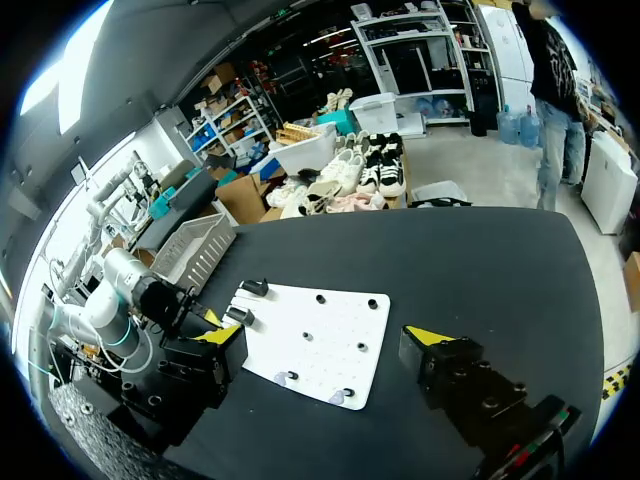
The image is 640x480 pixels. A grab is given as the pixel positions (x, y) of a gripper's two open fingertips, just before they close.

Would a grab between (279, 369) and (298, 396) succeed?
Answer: Yes

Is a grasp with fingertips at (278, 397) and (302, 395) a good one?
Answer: No

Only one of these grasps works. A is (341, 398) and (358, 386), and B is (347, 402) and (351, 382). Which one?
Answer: B

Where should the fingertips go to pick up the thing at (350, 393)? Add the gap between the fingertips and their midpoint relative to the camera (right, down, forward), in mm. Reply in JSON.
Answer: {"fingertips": [[348, 404], [351, 380]], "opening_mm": 32, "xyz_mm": [30, 166, 207]}

